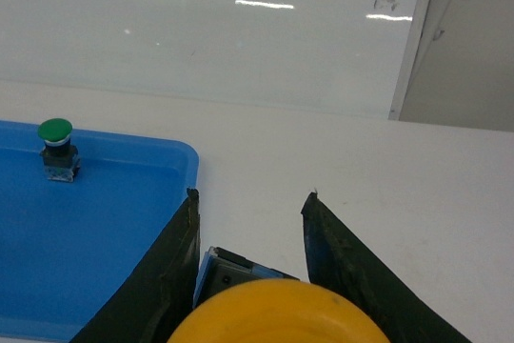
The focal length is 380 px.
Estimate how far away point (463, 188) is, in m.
0.55
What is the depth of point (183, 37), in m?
0.64
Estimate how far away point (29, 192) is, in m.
0.46
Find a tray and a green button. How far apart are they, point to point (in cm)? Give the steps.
Tray: at (41, 250), depth ≈ 40.0 cm
Green button: at (55, 129), depth ≈ 43.8 cm
Difference across the image ≈ 12.6 cm
Depth difference = 43.8 - 40.0 = 3.8 cm
Distance = √(difference across the image² + depth difference²) = √(12.6² + 3.8²) = 13.2 cm
